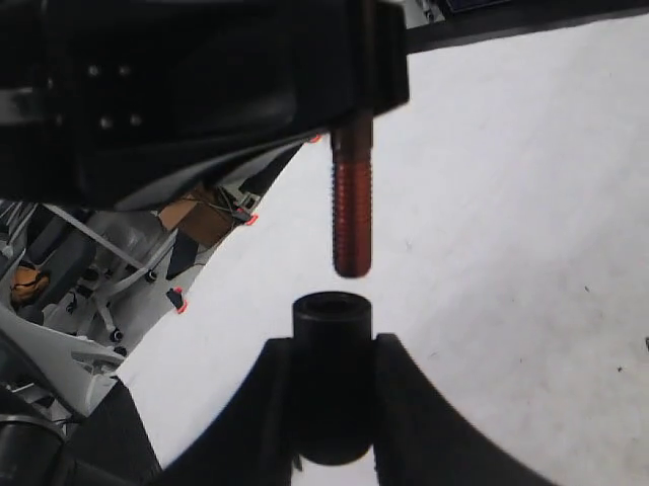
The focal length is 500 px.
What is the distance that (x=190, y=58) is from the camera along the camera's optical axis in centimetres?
11.7

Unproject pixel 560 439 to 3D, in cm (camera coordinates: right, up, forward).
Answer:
(12.3, -11.7, 26.9)

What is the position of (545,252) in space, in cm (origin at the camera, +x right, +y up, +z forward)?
(14.6, -2.1, 34.1)

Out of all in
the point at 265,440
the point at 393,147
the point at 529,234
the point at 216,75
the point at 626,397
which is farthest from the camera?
the point at 393,147

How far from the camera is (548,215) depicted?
357mm

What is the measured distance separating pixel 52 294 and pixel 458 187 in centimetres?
224.7

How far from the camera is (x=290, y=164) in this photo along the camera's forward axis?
667 millimetres

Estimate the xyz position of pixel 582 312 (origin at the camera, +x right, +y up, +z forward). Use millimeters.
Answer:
(151, -55, 301)

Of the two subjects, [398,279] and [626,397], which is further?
[398,279]

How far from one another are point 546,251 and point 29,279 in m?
2.438

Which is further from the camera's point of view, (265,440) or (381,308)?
(381,308)

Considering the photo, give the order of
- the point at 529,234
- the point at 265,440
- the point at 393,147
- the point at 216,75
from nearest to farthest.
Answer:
the point at 265,440, the point at 216,75, the point at 529,234, the point at 393,147

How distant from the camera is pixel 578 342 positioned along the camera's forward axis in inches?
11.51

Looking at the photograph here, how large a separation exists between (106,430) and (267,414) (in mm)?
567

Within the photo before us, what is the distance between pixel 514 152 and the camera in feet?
1.360

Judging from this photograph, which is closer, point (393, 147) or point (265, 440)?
point (265, 440)

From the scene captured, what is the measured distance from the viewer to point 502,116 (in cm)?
44.9

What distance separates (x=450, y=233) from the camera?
0.406m

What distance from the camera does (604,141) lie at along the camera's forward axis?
1.193 feet

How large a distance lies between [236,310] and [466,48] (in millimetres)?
385

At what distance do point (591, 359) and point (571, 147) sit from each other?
17.0cm

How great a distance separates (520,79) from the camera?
1.527 feet

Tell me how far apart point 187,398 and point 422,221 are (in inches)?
11.56
